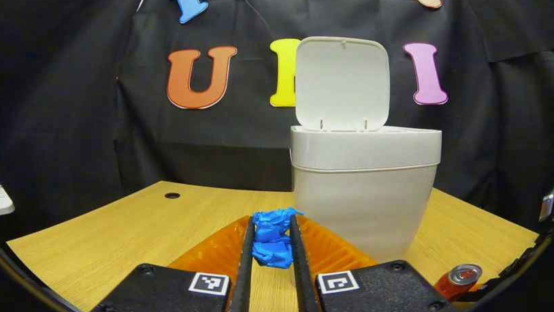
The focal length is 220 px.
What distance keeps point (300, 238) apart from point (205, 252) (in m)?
0.056

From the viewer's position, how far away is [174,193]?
65.2 centimetres

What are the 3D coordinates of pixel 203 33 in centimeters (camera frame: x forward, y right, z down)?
(72.2, -30.7, -56.3)

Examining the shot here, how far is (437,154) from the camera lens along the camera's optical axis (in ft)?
0.671

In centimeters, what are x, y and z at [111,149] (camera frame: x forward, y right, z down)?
(72.9, -69.5, -0.3)

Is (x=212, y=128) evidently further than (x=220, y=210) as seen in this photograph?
Yes

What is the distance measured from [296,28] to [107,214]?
0.950m

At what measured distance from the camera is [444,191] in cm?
69.7

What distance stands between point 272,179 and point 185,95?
1.602 feet

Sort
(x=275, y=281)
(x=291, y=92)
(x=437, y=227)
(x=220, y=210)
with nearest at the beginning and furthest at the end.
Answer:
(x=275, y=281) < (x=437, y=227) < (x=220, y=210) < (x=291, y=92)

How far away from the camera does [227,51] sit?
0.731m

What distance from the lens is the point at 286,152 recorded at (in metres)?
0.749

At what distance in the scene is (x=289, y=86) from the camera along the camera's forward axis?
28.89 inches

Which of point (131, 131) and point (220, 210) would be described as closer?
point (220, 210)

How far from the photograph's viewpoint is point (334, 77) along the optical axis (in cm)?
36.3

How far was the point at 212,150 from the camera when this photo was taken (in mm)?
769

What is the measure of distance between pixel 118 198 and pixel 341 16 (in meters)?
1.309

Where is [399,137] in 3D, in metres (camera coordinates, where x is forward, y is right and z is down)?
(0.197, 0.124, -0.017)

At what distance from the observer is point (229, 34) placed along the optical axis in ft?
2.366

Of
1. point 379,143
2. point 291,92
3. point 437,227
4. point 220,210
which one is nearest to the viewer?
point 379,143

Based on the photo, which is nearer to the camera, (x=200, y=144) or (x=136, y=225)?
(x=136, y=225)

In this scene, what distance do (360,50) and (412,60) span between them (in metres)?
0.510

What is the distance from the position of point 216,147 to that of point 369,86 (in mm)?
575
